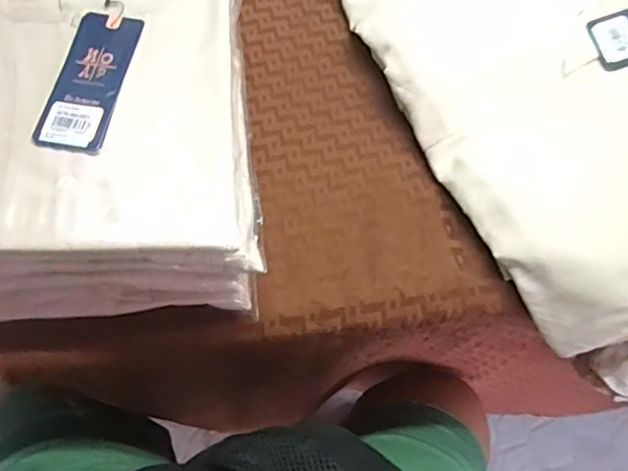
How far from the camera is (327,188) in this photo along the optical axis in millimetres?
460

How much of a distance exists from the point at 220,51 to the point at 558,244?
27.2 cm

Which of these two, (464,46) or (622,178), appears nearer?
(622,178)

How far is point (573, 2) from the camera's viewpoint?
0.506 meters

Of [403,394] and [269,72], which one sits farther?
[403,394]

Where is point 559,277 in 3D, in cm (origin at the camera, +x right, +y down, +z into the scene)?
(16.6, 2.9, 41.4)

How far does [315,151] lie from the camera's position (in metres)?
0.478

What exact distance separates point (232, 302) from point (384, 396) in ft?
1.242

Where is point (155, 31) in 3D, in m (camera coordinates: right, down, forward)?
(-0.115, -0.146, 0.383)

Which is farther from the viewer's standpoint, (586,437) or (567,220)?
(586,437)

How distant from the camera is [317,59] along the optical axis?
0.525 meters

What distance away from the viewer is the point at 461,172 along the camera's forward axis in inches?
17.81

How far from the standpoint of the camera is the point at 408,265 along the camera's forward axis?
0.431 metres

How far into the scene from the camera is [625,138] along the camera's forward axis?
1.464ft

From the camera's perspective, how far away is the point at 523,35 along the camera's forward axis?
49.6cm

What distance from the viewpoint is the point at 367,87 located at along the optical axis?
0.512 metres

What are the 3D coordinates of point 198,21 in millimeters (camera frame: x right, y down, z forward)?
(-85, -155, 393)

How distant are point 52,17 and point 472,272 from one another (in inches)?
14.37

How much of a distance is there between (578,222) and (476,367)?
0.852ft

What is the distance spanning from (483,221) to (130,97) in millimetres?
269

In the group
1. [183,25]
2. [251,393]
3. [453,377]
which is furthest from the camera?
[453,377]

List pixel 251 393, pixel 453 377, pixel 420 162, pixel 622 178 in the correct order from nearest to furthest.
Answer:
1. pixel 622 178
2. pixel 420 162
3. pixel 251 393
4. pixel 453 377

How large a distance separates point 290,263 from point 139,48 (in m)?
0.192
